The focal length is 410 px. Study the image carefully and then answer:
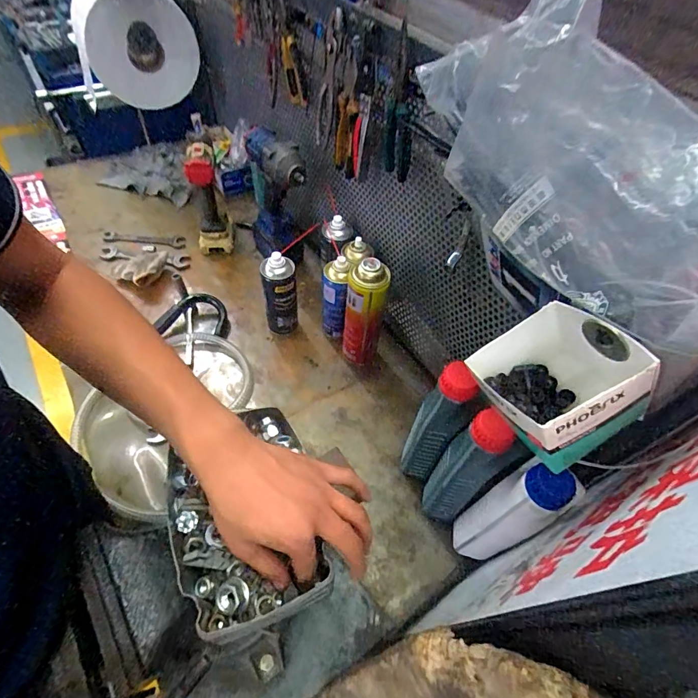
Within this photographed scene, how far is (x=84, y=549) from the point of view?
383 millimetres

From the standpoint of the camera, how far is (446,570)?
23.59 inches

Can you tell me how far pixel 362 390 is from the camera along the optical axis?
0.778m

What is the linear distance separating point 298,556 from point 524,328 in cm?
26.4

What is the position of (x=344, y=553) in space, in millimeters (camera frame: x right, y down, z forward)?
(-4, 183, 361)

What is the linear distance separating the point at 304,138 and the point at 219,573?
75.7 cm

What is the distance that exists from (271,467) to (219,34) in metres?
1.001

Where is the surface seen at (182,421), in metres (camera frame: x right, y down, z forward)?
(-0.141, 0.061, 0.344)

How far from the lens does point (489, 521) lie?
0.489 metres

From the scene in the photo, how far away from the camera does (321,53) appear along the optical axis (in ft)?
2.140

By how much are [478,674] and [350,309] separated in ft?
1.807

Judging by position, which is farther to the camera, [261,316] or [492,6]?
[261,316]

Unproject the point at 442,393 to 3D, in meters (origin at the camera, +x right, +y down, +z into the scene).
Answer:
(0.117, 0.056, 0.504)

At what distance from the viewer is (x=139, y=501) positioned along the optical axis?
619mm

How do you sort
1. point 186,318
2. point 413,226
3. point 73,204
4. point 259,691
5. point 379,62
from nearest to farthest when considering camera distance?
1. point 259,691
2. point 379,62
3. point 413,226
4. point 186,318
5. point 73,204

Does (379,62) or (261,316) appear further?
(261,316)

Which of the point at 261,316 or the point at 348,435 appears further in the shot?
the point at 261,316

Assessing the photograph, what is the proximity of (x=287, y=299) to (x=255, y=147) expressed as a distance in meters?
0.301

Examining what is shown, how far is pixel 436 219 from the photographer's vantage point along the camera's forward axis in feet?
2.098

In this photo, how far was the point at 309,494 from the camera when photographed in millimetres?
347

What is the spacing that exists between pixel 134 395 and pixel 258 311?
0.547 meters

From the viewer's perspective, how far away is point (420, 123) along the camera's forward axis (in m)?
0.568

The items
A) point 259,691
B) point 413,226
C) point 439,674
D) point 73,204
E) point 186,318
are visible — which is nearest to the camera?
point 439,674
